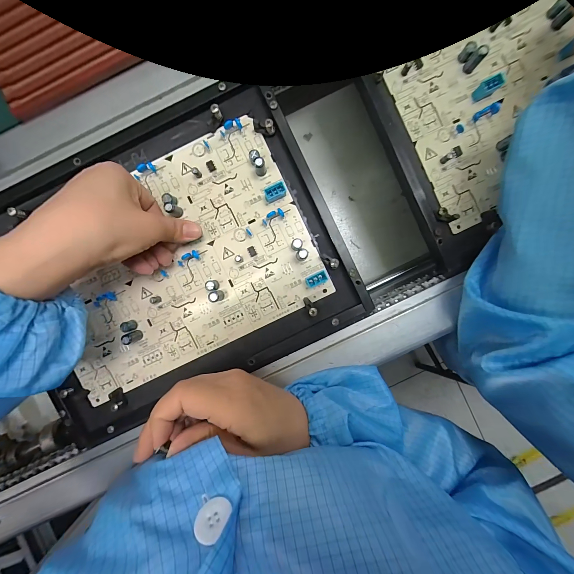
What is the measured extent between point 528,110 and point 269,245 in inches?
8.70

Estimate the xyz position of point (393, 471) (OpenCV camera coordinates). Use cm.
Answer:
(7.7, 13.4, 19.5)

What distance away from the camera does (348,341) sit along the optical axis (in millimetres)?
263

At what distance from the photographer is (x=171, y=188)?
26.1cm

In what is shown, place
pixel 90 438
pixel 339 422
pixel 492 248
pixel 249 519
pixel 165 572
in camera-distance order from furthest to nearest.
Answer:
pixel 90 438 → pixel 492 248 → pixel 339 422 → pixel 249 519 → pixel 165 572

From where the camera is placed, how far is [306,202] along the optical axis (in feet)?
0.856

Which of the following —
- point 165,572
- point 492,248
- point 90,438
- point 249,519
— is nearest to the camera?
point 165,572

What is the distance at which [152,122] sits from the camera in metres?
0.256

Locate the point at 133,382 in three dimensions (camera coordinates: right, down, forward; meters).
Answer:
(-0.155, 0.096, 0.271)

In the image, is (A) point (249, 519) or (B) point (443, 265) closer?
(A) point (249, 519)

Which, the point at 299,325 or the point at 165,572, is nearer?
the point at 165,572

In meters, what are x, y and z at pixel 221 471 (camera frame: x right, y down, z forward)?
(-0.039, 0.110, 0.161)

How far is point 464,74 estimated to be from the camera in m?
0.251

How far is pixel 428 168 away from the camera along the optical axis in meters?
0.258

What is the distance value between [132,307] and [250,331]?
0.120 m

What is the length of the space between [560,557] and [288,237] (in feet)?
1.017

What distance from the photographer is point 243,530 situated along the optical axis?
0.141 m

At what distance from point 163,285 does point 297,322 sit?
0.139 metres

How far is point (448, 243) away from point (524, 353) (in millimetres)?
114

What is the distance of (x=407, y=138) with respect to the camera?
255mm

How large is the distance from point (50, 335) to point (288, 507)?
0.177 metres

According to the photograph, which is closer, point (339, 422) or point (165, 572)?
point (165, 572)

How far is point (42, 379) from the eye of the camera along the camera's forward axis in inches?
6.58
